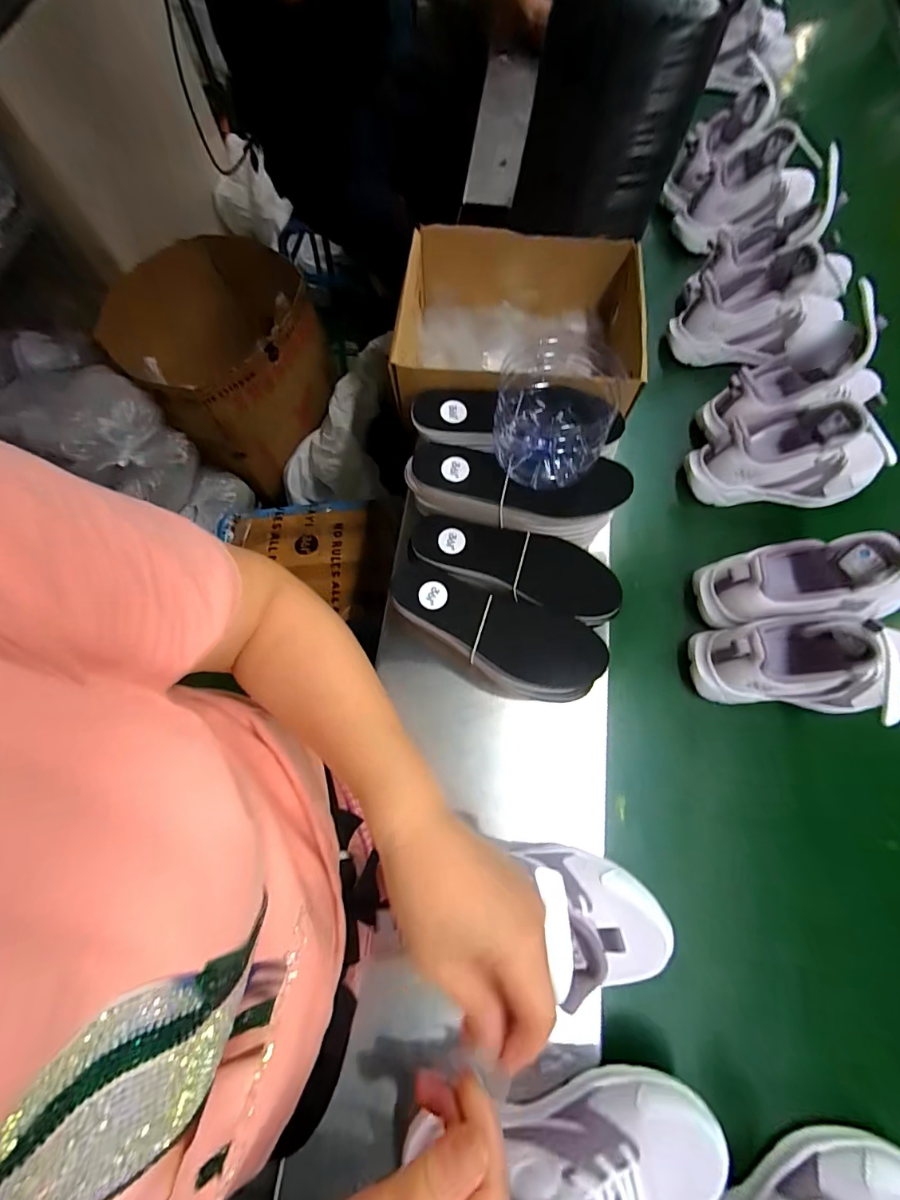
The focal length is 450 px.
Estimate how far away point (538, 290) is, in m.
0.487
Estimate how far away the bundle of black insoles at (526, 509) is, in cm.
45.6
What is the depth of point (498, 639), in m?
0.415
